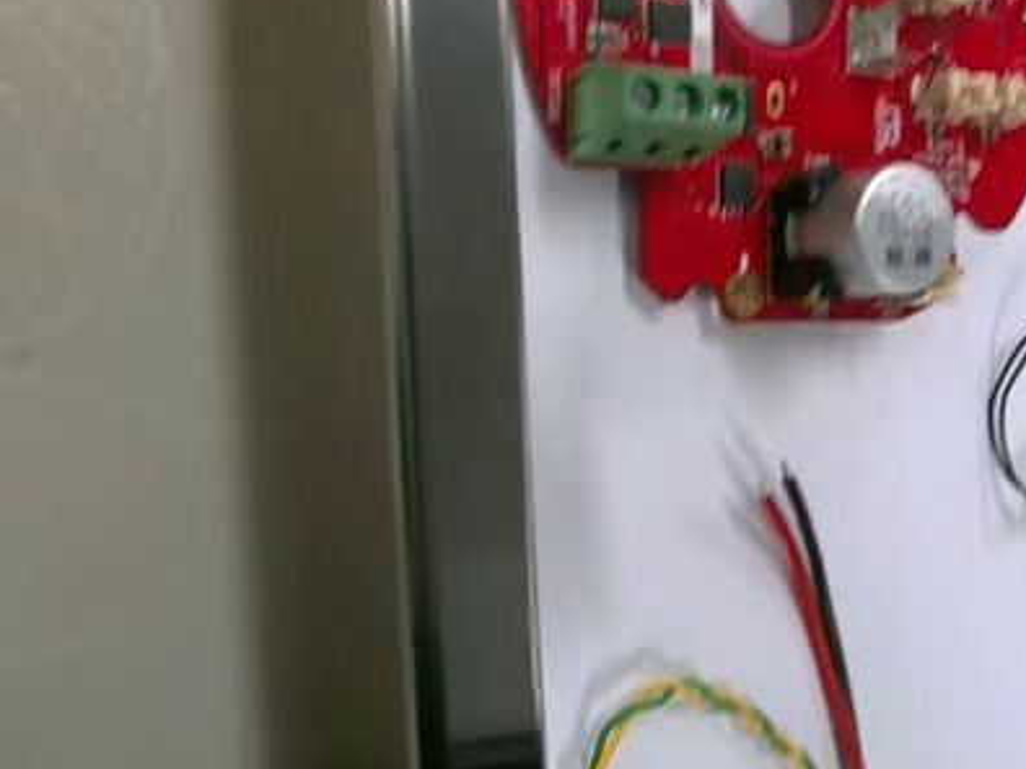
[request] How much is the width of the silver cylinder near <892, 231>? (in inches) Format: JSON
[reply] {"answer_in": 0.8}
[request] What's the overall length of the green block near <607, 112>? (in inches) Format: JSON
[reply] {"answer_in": 0.8}
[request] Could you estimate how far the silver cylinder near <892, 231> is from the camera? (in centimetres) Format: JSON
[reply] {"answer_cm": 12.5}
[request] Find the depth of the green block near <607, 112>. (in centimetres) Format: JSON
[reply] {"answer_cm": 11.4}
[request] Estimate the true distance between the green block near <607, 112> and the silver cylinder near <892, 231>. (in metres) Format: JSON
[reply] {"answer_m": 0.039}
